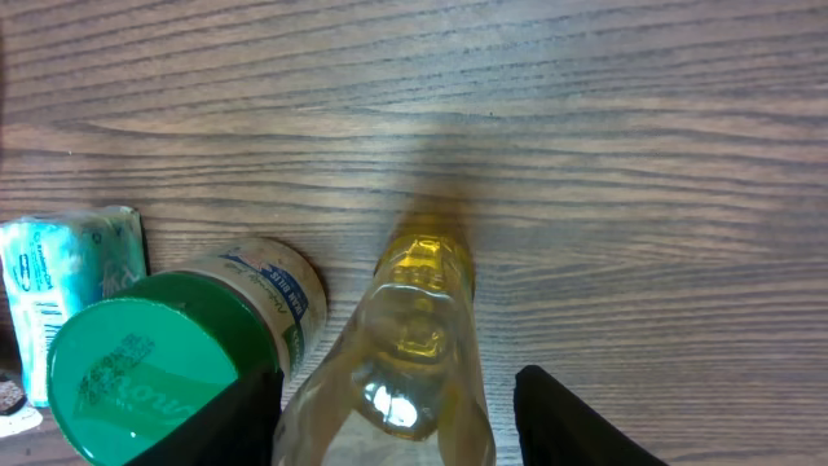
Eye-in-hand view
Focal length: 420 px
Estimate how far from the lens the small teal packet is. Report lengths in centimetres.

Looks like 16.4cm.

need to line the fingers up with the green lid, which way, left or right?

Should be left.

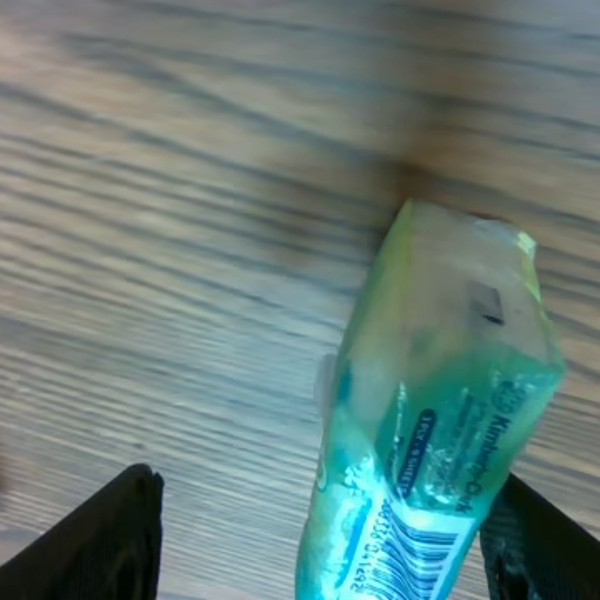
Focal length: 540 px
Estimate how far from the lens the small green translucent plastic packet is. Report lengths in centimetres.

Looks like 7.1cm.

need to line the fingers up with the small green translucent plastic packet, which way, left or right?

Should be right.

